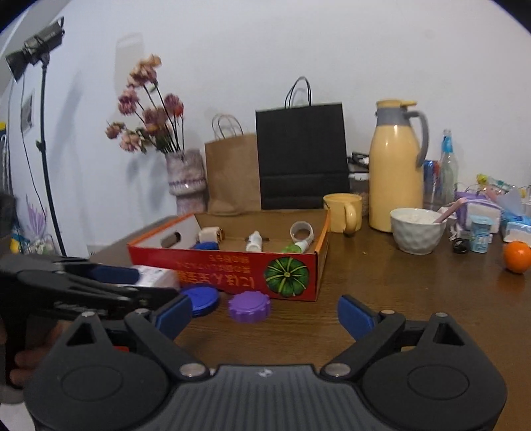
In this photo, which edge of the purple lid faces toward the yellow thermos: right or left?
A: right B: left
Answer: A: right
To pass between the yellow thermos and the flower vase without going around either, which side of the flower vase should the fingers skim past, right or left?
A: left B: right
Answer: B: right
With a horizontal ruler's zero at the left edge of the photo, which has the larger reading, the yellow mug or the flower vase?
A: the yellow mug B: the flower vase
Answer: A: the yellow mug
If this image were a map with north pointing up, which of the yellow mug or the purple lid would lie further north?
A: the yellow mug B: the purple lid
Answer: A: the yellow mug
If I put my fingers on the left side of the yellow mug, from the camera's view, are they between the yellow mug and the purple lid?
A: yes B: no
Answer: A: yes
